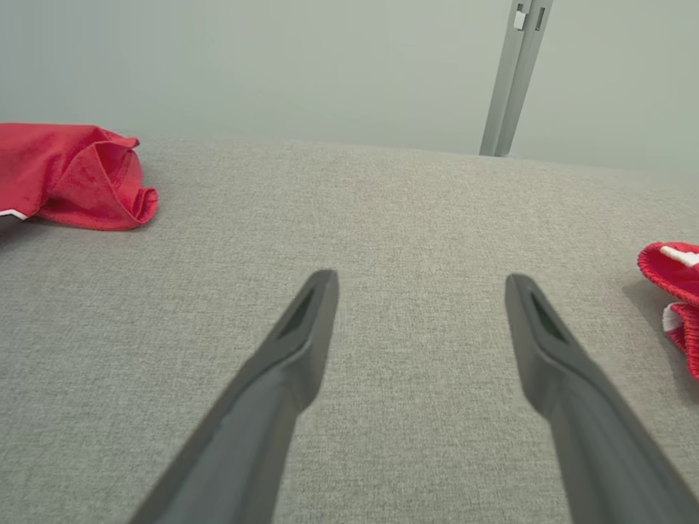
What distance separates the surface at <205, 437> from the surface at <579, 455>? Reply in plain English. 5.9 cm or so.
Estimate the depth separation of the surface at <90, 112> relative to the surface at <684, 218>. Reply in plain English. Just about 38.6 cm.
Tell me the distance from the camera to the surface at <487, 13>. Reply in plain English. It's 61.6 cm away.
